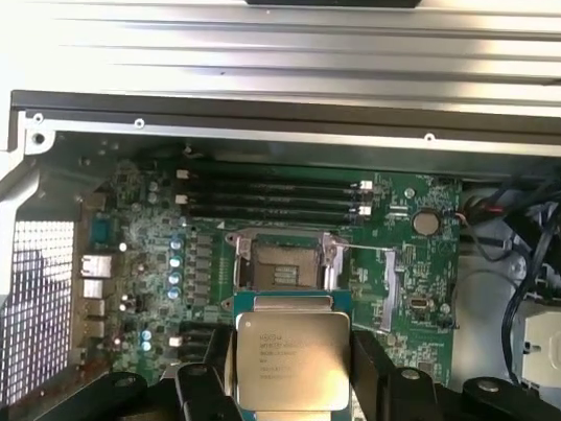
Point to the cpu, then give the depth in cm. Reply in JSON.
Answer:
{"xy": [293, 360], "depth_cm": 13.9}

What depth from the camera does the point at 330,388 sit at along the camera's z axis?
13.9 centimetres

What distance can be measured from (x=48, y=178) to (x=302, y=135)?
0.14 metres

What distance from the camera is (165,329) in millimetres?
342

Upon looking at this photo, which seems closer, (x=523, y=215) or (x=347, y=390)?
(x=347, y=390)

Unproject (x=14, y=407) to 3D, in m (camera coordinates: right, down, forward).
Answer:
(-0.154, 0.114, 0.224)

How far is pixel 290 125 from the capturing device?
199 millimetres

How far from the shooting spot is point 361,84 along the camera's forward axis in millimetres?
371

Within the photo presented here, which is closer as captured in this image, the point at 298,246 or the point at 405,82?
the point at 298,246

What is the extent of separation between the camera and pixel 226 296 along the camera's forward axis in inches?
13.52

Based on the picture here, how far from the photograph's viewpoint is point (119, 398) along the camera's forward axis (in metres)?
0.09

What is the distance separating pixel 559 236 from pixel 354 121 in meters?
0.22

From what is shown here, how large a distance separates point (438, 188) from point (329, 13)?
0.599 ft

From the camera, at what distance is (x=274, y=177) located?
34.7 centimetres

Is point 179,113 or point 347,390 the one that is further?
point 179,113

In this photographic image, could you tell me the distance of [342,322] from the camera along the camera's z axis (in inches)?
5.60

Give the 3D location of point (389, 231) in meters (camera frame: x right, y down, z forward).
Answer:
(0.091, 0.018, 0.351)

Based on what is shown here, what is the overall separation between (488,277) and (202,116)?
292 millimetres
